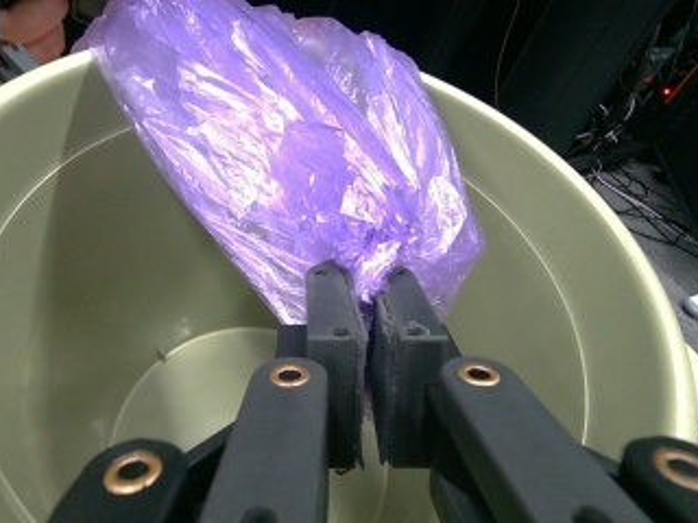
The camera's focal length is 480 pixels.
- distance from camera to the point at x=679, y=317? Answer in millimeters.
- 1481 millimeters
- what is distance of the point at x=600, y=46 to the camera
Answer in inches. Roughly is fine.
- 54 inches
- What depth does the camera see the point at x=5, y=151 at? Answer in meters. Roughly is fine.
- 0.14 meters
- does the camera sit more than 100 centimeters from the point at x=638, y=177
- Yep
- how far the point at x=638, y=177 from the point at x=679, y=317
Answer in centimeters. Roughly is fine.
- 68 centimeters
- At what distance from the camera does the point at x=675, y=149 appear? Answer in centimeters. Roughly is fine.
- 177 centimeters
